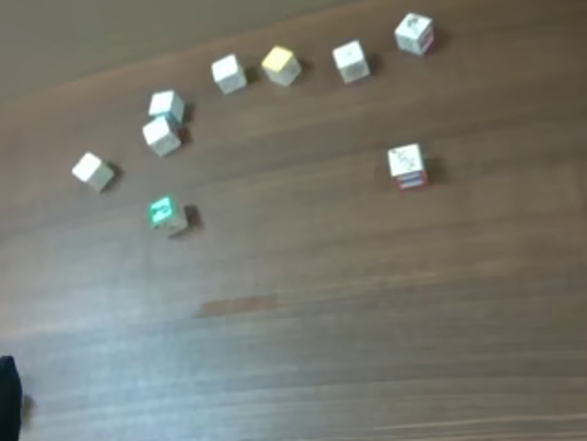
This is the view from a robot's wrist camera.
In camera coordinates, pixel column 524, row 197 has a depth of 54.4cm.
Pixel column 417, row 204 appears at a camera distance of 57.9cm.
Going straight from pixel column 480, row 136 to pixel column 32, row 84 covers 64.7cm.
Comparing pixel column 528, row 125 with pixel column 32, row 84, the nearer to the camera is pixel column 528, row 125.
